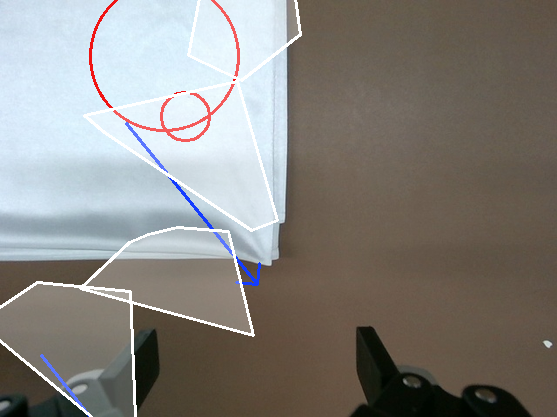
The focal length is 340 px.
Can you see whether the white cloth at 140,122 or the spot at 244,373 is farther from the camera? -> the spot at 244,373
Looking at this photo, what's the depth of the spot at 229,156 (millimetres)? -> 318 millimetres
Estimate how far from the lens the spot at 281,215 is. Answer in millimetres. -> 329 millimetres
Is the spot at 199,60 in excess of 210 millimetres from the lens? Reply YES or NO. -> YES
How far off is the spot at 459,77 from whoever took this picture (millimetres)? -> 317 millimetres
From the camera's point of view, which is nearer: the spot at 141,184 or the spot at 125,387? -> the spot at 125,387
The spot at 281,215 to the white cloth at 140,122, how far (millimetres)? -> 160 millimetres
